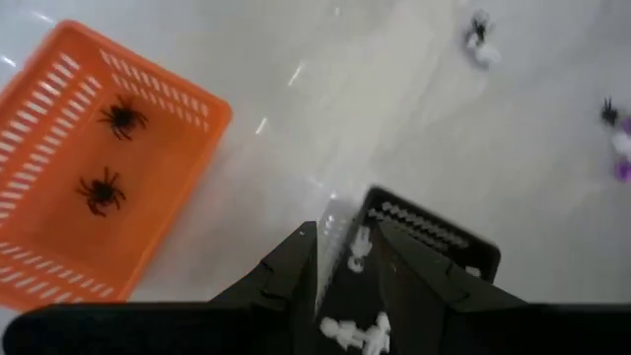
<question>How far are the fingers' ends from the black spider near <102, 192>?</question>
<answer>About 20.0 centimetres.</answer>
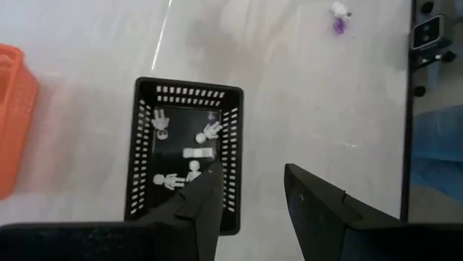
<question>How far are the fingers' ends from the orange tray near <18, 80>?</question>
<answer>About 23.8 centimetres.</answer>
